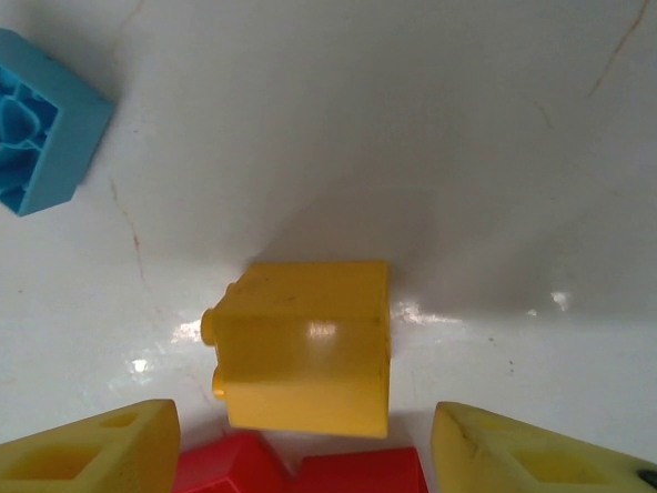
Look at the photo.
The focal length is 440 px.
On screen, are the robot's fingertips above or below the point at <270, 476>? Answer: The robot's fingertips appear above the point at <270, 476> in the image.
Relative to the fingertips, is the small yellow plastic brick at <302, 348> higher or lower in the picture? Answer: The small yellow plastic brick at <302, 348> is higher in the picture.
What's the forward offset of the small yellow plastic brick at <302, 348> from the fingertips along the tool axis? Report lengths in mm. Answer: Depth-wise, along the approach, the small yellow plastic brick at <302, 348> lies in front of the fingers by 7 mm.
